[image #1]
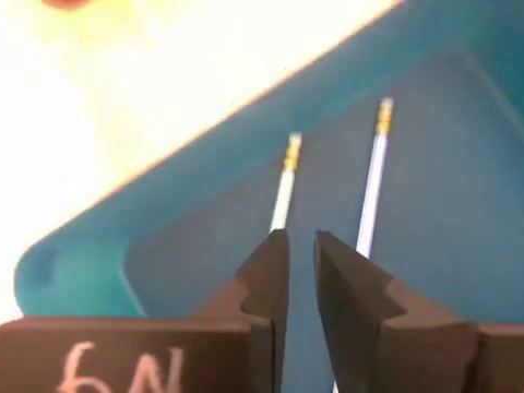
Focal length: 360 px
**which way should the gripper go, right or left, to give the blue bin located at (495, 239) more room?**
left

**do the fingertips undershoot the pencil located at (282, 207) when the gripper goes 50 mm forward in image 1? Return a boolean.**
True

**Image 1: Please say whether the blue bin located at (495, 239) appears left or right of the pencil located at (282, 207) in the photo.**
right

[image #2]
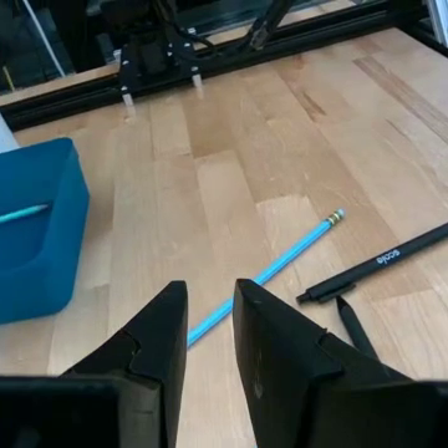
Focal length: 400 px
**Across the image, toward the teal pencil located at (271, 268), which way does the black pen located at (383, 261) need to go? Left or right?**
left

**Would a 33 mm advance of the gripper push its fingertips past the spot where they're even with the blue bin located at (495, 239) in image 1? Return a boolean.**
False

